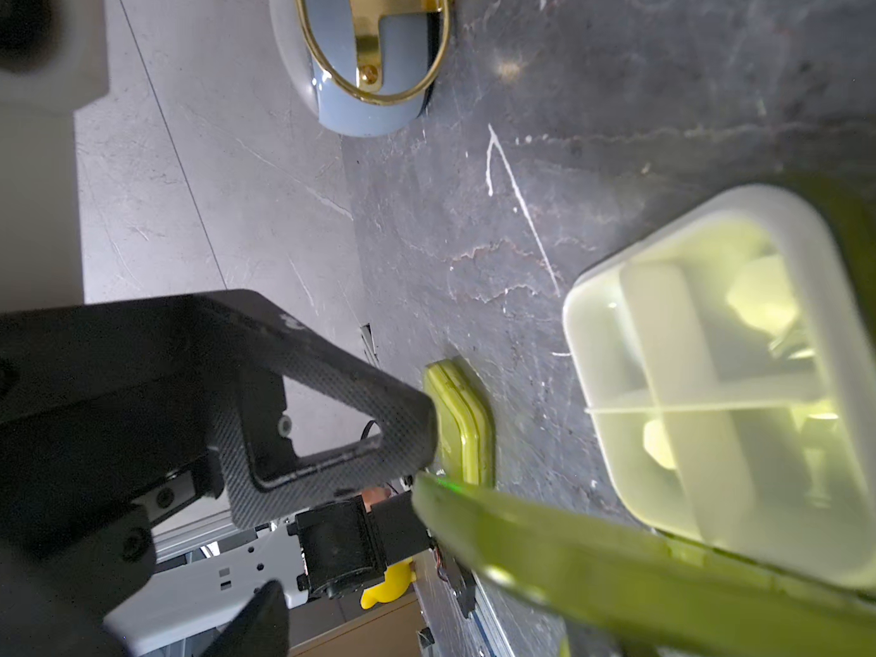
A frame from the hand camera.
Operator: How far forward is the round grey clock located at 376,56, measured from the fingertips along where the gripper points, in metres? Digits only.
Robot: 0.143
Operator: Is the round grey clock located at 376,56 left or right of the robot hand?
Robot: left
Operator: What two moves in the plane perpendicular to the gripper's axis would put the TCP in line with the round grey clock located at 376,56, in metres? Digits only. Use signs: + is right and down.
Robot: -0.026, -0.113
